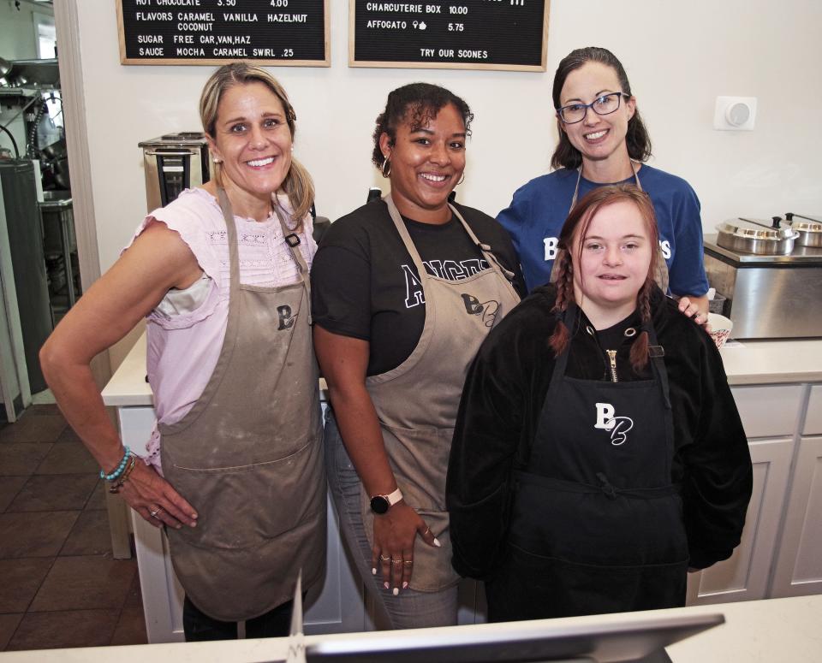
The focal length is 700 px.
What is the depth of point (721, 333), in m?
2.021
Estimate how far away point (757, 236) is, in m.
2.150
